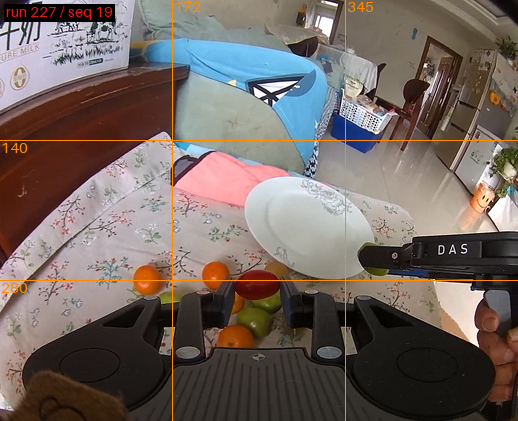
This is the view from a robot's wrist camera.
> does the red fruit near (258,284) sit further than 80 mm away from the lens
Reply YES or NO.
YES.
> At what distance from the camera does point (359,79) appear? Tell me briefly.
Its depth is about 1925 mm.
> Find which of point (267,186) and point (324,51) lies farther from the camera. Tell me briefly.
Point (324,51) is the farther one.
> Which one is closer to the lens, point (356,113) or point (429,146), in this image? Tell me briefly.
Point (356,113).
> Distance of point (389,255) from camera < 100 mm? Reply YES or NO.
NO.
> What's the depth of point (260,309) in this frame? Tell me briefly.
That's 225 mm.
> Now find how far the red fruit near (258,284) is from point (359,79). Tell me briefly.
Just about 2512 mm.
